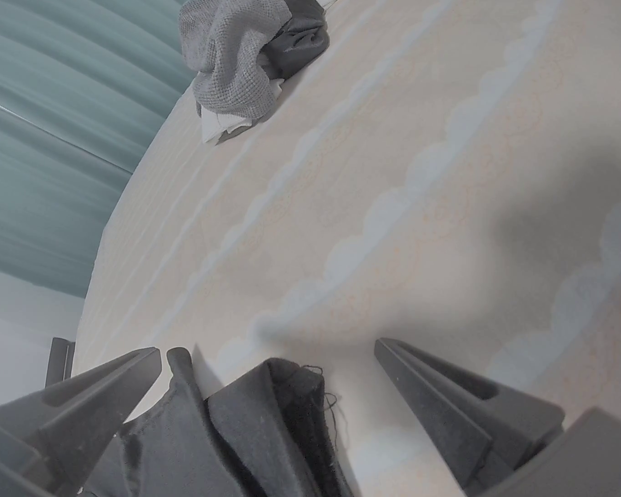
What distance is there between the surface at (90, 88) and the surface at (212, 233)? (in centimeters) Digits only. 145.0
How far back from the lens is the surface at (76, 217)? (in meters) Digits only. 1.166
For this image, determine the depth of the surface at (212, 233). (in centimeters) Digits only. 19.1
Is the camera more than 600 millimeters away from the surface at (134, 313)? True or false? false
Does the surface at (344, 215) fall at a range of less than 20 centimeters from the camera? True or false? true
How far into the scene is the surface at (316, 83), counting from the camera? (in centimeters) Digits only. 17.3
